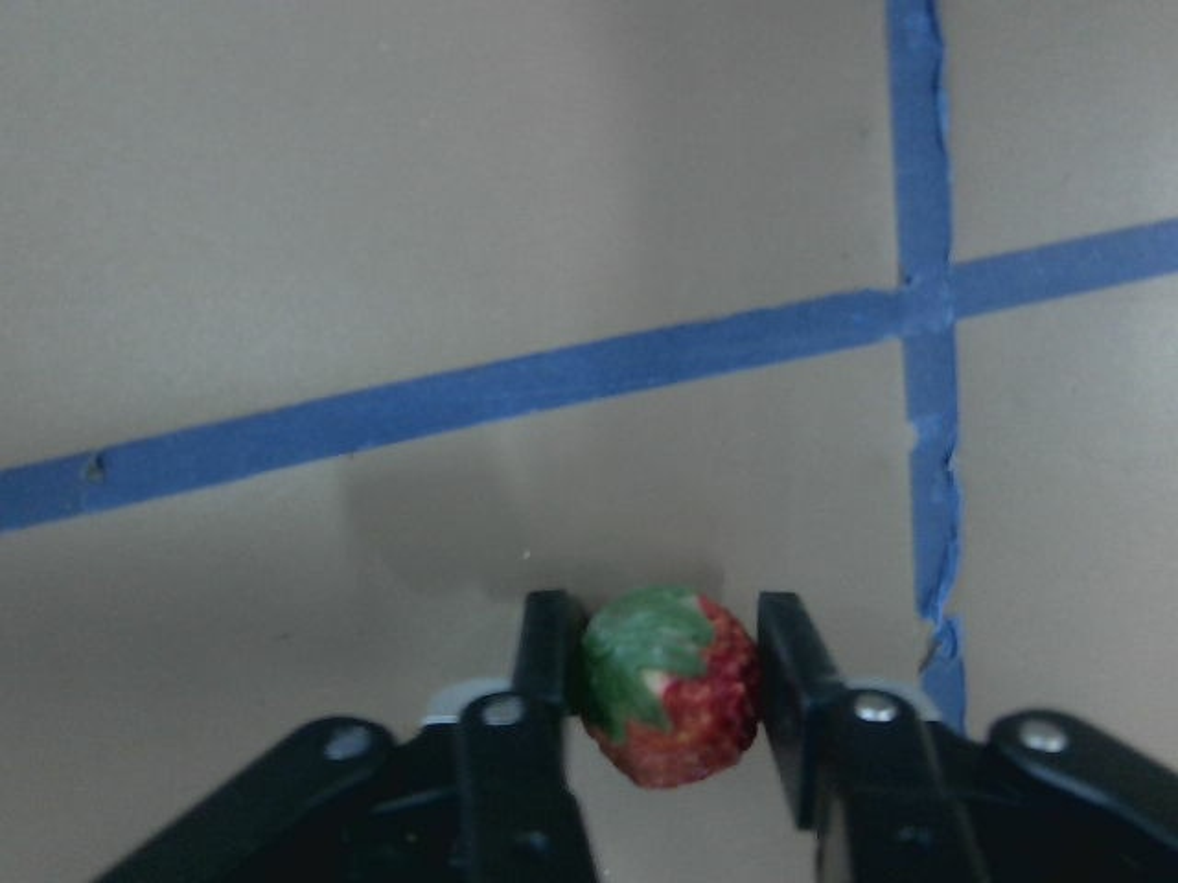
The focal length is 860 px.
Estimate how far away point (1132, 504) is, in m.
0.167
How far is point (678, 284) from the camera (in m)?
0.139
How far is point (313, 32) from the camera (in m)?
0.119
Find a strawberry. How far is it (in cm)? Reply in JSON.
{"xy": [669, 661], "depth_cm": 12.8}
